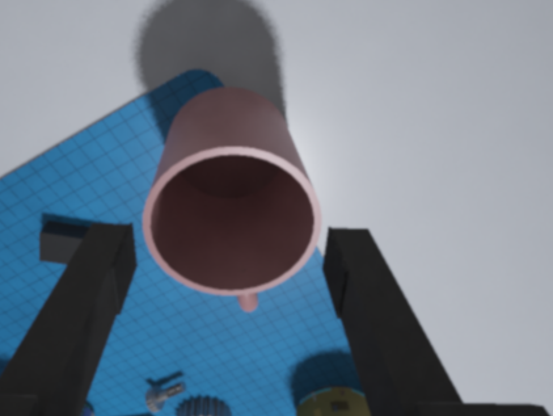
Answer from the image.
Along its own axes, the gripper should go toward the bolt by 59 millimetres left and 233 millimetres down.
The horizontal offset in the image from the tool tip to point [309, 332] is 61 millimetres right.
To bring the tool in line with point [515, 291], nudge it right.
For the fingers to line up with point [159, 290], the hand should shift 54 millimetres left.
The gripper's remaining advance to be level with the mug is 118 millimetres.
